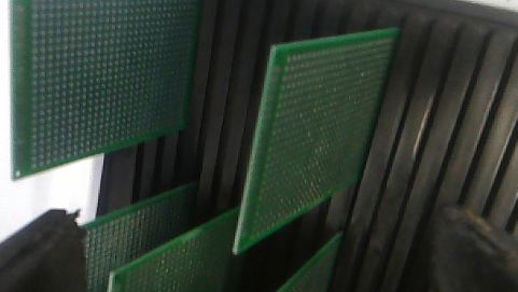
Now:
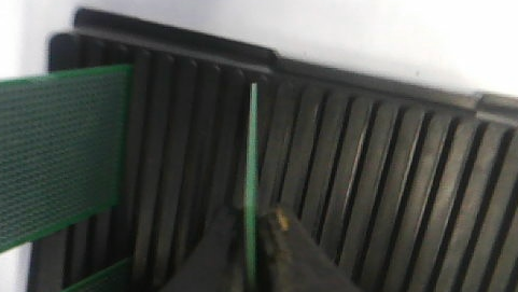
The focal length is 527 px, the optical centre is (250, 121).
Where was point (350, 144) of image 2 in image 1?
[428, 71]
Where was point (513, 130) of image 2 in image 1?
out of view
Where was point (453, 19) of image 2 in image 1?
out of view
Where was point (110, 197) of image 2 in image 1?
[178, 120]
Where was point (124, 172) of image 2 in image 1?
[192, 97]
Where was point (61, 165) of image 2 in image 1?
[132, 81]
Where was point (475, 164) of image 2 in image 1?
out of view
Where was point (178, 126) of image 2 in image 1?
[247, 50]
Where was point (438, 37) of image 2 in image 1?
out of view
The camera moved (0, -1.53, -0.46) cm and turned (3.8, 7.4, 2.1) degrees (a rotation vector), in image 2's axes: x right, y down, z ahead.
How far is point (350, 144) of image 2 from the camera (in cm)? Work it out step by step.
Same point in image 1: (428, 71)
Lens distortion: small
With the camera's turn undone = (428, 71) rotated by (-3.8, -7.4, -2.1) degrees = (353, 102)
Disparity in y = 102 − 144 = -42 px
Pixels from centre = 102 − 121 = -19 px
Depth = (focal length × move down − pixels from centre × move ahead) / disparity = (527 × (-1.53) − (-19) × (-0.46)) / (-42) = (-806.31 − 8.74) / (-42) = -815.05 / (-42) = 19.4 cm
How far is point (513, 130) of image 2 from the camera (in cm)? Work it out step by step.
Same point in image 1: out of view, so can't triangulate
Depth by eye ≈ 18.8 cm
